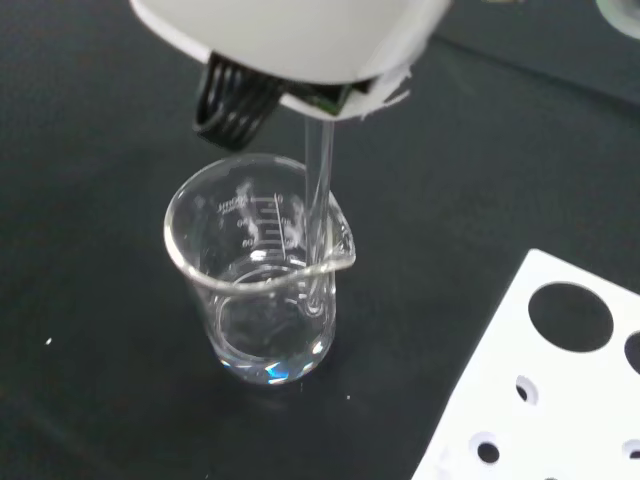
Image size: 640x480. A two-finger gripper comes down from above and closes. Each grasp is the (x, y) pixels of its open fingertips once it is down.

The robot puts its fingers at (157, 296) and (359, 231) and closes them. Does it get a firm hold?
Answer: Yes

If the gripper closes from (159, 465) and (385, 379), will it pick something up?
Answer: No

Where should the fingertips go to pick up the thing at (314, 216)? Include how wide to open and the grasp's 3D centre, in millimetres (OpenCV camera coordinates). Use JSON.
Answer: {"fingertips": [[156, 278], [365, 237]], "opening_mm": 90, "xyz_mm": [-25, 7, 261]}

